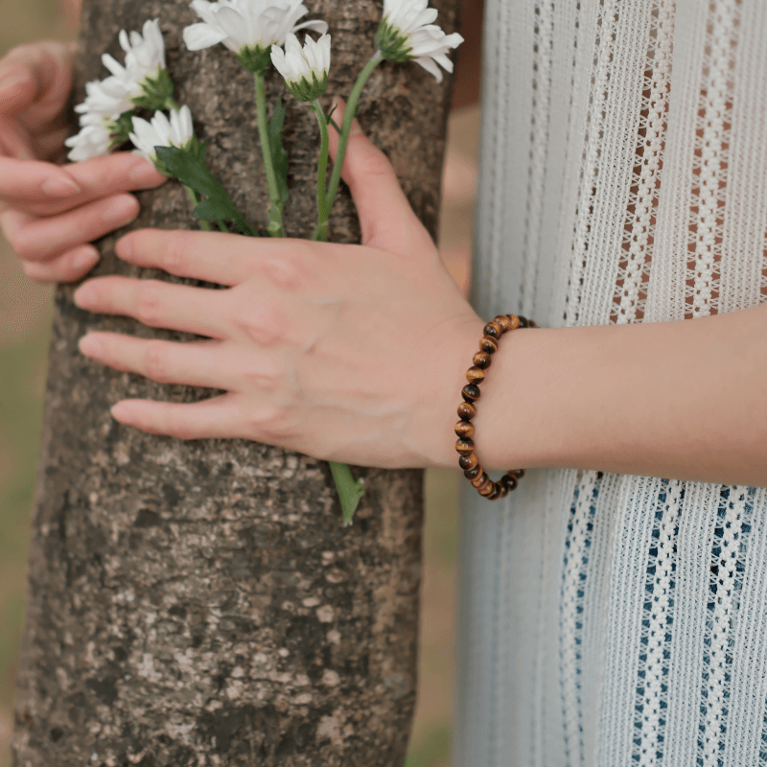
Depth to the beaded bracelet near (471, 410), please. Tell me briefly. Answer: The beaded bracelet near (471, 410) lies at roughly 40.6 centimetres from the camera.
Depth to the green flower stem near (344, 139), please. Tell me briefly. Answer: The green flower stem near (344, 139) lies at roughly 41.1 centimetres from the camera.
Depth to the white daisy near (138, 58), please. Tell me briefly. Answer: The white daisy near (138, 58) lies at roughly 42.7 centimetres from the camera.
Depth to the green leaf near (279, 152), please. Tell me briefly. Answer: The green leaf near (279, 152) lies at roughly 42.0 centimetres from the camera.
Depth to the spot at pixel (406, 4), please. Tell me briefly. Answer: The spot at pixel (406, 4) lies at roughly 39.3 centimetres from the camera.
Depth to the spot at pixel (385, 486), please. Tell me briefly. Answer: The spot at pixel (385, 486) lies at roughly 46.0 centimetres from the camera.
